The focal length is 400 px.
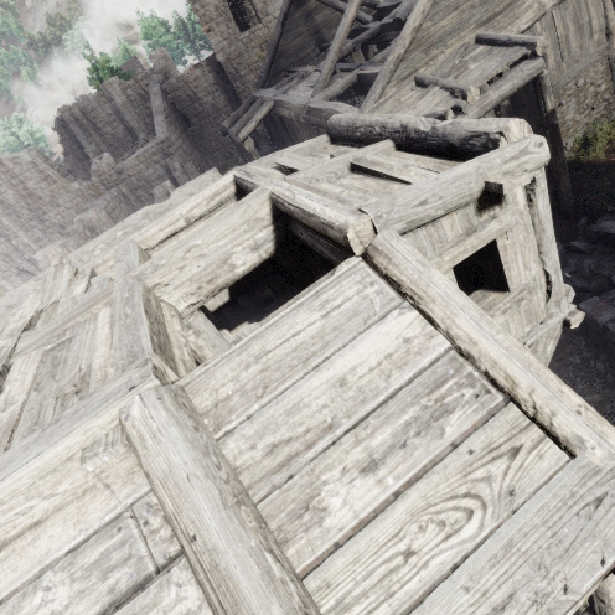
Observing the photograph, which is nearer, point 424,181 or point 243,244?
point 424,181

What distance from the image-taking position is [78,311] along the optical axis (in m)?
5.51

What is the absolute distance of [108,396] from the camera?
3.46m

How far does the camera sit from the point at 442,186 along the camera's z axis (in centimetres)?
394

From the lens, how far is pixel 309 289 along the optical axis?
12.7ft

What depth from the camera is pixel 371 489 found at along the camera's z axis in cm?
284

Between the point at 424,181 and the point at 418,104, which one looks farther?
the point at 418,104

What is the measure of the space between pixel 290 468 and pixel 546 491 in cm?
182

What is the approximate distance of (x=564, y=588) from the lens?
232 cm

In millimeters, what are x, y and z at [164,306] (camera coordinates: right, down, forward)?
(-1868, -6, 5456)

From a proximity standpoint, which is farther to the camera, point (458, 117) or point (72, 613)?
point (458, 117)

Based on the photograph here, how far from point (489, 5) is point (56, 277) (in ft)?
44.3

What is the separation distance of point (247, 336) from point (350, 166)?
11.1 feet

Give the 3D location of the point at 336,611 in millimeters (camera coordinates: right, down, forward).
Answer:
(201, 1999, 2579)

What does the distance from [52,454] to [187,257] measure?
296cm

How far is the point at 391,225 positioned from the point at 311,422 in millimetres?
2003

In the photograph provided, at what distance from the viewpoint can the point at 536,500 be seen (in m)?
2.57

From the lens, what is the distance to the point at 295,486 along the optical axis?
117 inches

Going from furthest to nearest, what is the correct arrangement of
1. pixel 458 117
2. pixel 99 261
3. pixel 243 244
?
1. pixel 458 117
2. pixel 99 261
3. pixel 243 244

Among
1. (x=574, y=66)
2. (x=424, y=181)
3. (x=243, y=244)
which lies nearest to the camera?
(x=424, y=181)

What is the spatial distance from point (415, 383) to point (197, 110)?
114 ft

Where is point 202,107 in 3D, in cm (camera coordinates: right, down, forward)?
(-805, -1572, 3220)

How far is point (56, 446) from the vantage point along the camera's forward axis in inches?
129
